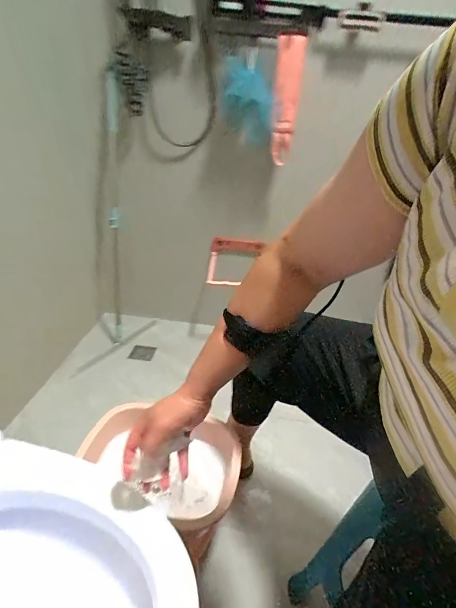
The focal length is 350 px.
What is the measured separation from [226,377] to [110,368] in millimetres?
992

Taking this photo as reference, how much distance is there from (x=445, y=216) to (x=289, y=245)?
0.668ft

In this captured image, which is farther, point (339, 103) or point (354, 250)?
point (339, 103)

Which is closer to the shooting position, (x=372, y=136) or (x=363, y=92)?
(x=372, y=136)

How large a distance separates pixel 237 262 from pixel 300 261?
3.653 feet

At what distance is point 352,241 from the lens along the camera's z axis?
429 millimetres

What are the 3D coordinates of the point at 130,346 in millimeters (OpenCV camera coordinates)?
(-411, 180, 1469)

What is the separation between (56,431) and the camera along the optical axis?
1.10m

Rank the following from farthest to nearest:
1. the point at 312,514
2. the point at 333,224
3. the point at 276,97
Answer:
the point at 276,97, the point at 312,514, the point at 333,224

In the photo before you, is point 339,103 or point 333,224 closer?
point 333,224

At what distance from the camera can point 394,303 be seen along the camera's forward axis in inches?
11.12

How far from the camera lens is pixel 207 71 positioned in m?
1.32

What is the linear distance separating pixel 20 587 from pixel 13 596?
0.01 m

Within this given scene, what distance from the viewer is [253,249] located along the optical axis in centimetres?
152.2

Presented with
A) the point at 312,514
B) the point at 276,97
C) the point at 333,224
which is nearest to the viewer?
the point at 333,224

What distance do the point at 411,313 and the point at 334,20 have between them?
1.30 metres

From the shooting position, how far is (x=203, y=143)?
1463mm

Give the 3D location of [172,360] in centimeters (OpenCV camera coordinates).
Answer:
(-23.1, 23.9, 146.6)

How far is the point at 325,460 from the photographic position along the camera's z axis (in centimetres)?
103.7

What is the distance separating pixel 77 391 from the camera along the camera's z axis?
1.22 metres

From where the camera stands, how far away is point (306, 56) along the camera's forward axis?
112.2 centimetres

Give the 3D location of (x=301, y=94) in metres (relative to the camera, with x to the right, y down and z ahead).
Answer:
(0.244, -0.697, 1.160)

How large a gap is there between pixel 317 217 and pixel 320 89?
1029 mm
